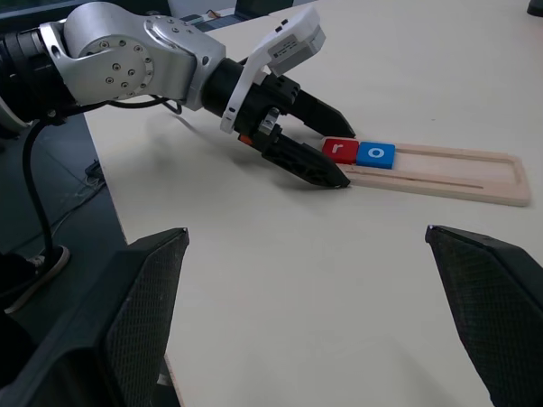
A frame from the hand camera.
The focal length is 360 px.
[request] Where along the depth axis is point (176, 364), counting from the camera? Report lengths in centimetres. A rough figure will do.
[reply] 20
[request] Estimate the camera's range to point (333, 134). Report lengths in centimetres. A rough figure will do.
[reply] 34
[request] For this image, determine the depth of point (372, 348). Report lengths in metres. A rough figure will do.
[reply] 0.19
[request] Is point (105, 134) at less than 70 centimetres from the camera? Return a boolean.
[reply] true
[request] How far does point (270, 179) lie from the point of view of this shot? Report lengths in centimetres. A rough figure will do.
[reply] 31
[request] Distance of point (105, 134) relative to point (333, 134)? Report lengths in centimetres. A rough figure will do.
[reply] 25
